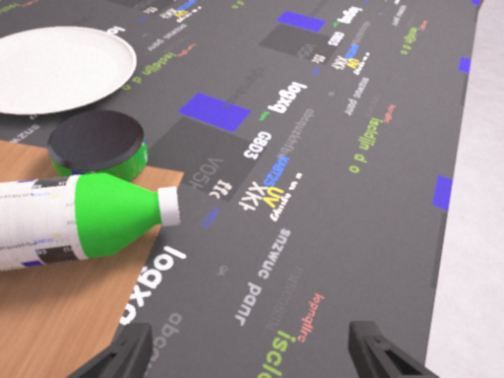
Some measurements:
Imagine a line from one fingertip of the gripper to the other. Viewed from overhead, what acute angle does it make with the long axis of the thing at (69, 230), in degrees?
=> 12
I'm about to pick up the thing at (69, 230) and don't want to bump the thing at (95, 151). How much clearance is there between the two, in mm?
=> 19
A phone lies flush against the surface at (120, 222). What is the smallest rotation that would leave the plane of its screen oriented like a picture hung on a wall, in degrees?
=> 28
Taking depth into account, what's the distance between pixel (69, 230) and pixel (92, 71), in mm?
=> 292
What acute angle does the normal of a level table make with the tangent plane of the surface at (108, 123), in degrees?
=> 90
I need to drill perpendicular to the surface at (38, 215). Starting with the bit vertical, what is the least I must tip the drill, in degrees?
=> 31
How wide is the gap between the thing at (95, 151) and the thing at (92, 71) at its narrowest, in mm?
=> 39
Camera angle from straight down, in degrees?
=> 42
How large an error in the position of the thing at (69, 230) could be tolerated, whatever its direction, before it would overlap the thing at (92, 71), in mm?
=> 132
